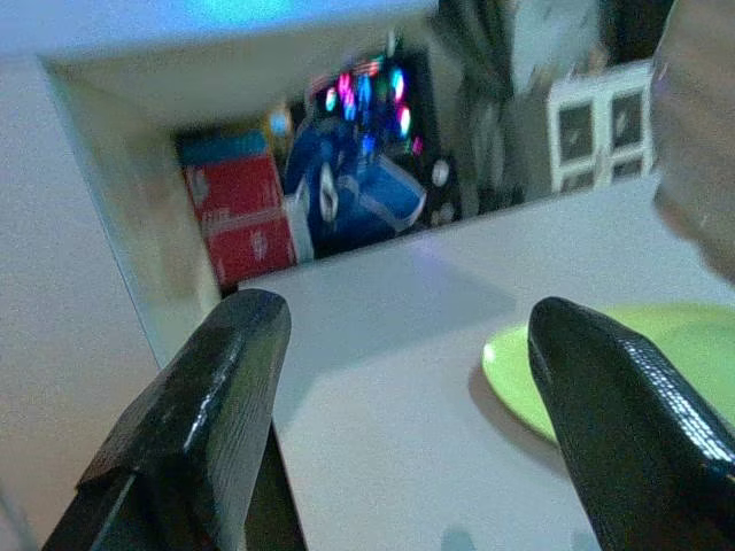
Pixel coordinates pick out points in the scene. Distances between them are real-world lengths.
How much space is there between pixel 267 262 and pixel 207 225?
0.123m

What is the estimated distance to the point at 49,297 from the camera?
225 millimetres

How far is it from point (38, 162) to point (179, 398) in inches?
8.39

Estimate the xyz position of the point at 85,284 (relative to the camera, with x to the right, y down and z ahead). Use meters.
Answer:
(-0.144, 0.004, 0.234)

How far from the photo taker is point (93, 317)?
23.7cm

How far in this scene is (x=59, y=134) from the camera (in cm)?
23.2

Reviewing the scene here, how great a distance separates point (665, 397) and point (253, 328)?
0.063m

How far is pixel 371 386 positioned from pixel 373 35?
0.290 m

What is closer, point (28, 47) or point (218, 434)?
point (218, 434)

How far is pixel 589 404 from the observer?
7.9cm

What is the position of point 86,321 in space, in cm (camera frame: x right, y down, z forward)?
(-14.4, 2.3, 23.5)

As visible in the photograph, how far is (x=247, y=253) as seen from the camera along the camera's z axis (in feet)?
2.791

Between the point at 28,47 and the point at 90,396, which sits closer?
the point at 28,47

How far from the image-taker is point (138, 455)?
0.058 meters

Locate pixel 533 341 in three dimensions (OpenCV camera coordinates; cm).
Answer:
(3.6, 1.5, 10.5)

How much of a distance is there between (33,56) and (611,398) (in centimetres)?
25.2

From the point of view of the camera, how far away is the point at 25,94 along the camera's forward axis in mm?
214

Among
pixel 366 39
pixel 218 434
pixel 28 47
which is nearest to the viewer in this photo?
pixel 218 434

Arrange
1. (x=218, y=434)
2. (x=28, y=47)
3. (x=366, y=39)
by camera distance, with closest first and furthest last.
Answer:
(x=218, y=434), (x=28, y=47), (x=366, y=39)

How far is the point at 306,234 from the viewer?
888mm

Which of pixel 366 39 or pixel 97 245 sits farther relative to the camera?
pixel 366 39

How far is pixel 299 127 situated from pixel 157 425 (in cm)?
98.5

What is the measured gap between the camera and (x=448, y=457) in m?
0.332
